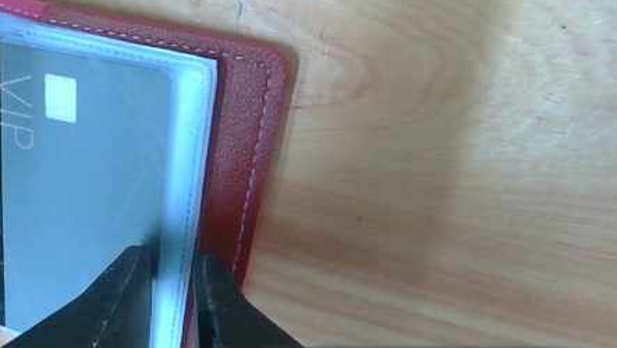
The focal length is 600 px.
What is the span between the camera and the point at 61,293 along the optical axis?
155 millimetres

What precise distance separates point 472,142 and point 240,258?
2.28 inches

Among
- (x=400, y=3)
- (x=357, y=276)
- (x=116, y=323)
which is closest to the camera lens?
(x=116, y=323)

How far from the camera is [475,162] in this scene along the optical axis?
13.0 centimetres

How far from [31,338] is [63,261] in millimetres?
74

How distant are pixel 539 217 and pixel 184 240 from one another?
77 millimetres

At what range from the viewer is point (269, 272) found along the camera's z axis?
148 mm

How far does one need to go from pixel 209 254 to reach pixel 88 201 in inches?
1.42

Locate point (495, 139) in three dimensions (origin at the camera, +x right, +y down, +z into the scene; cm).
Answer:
(3.6, -0.7, 12.8)

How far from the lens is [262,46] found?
131 millimetres

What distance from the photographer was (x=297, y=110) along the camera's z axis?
0.440ft

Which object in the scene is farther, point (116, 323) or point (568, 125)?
point (568, 125)

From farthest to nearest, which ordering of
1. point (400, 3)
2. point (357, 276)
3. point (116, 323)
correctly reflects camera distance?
point (357, 276) → point (400, 3) → point (116, 323)

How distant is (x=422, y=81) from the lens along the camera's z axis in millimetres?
127

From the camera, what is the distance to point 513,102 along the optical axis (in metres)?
0.125

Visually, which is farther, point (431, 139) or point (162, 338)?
point (162, 338)

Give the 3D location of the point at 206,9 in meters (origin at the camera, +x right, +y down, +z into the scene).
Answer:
(-0.023, -0.036, 0.131)

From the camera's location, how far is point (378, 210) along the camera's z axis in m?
0.137

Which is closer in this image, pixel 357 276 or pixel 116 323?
pixel 116 323

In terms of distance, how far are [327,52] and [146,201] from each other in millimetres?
55

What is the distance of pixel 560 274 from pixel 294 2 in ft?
0.258

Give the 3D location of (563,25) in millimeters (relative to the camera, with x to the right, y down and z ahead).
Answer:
(45, -27, 119)

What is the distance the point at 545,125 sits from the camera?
0.125 meters
